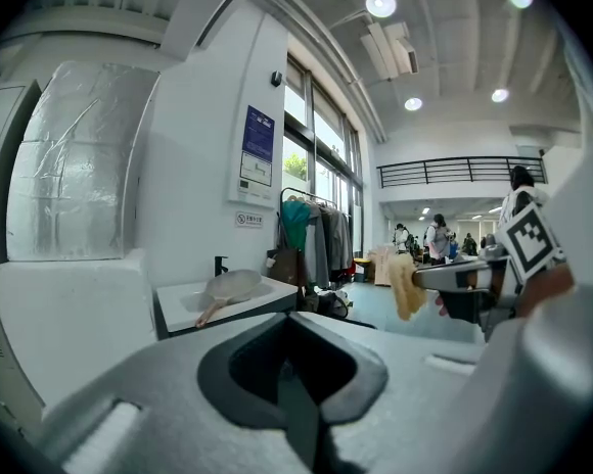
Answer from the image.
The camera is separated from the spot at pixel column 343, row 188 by 10.8 feet.
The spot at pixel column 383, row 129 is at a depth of 15.2 feet.
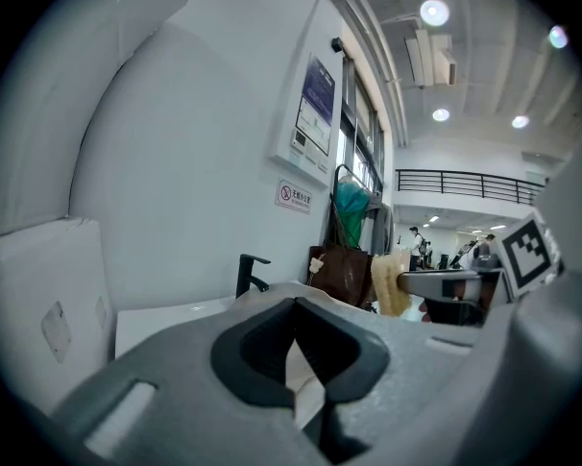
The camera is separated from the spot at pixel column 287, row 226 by 2.2 feet.
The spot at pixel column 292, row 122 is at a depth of 1.8 feet.
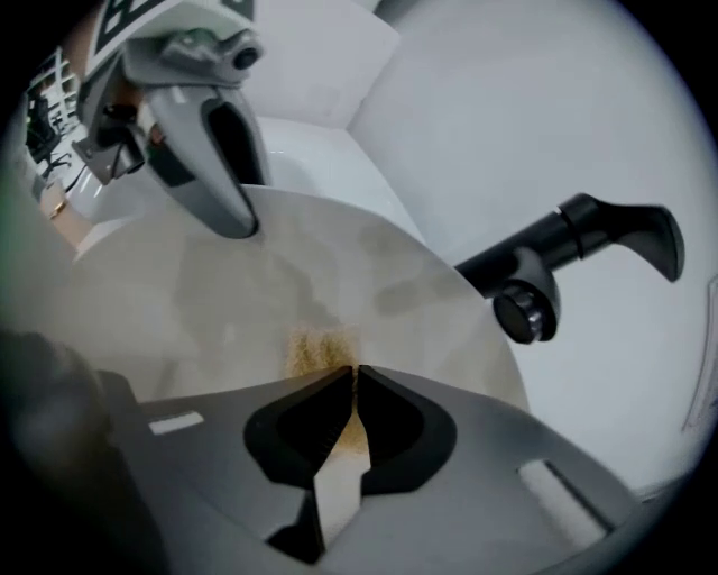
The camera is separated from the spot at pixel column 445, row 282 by 0.4 feet.
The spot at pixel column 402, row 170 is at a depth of 0.8 feet.
